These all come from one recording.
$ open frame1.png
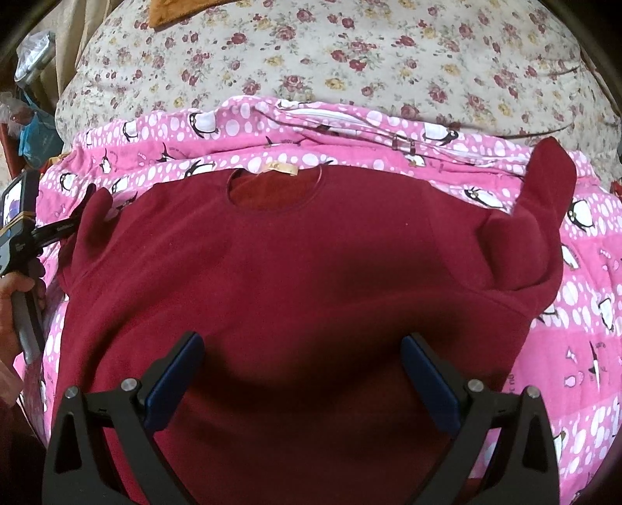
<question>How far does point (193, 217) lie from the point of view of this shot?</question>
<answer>0.205m</answer>
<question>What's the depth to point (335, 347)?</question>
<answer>0.118m</answer>
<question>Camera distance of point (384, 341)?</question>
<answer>0.117m</answer>
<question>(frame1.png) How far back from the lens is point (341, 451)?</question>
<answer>0.090m</answer>
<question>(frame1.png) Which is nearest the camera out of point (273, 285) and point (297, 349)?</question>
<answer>Point (297, 349)</answer>
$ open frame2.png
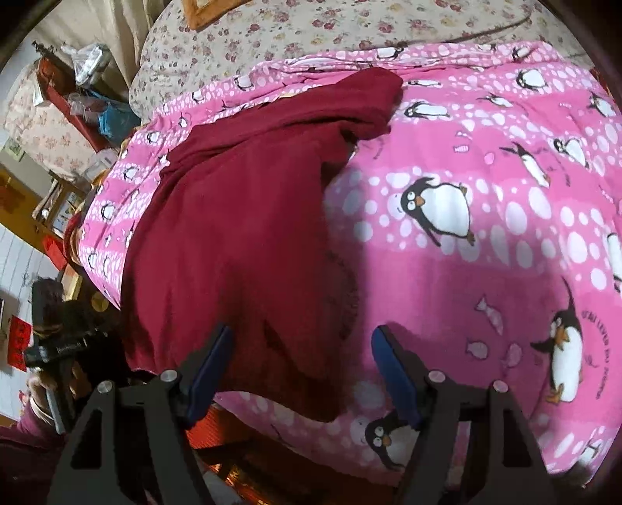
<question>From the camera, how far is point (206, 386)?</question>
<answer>0.076m</answer>
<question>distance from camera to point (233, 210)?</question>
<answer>0.184m</answer>
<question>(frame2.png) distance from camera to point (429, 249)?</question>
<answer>0.124m</answer>
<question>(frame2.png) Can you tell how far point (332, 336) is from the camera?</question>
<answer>0.135m</answer>
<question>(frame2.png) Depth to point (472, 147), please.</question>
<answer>0.134m</answer>
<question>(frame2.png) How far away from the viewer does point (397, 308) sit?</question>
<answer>0.123m</answer>
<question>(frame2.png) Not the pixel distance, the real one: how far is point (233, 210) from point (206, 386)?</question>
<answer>0.141m</answer>
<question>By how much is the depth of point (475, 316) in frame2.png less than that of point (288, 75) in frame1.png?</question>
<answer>0.154m</answer>
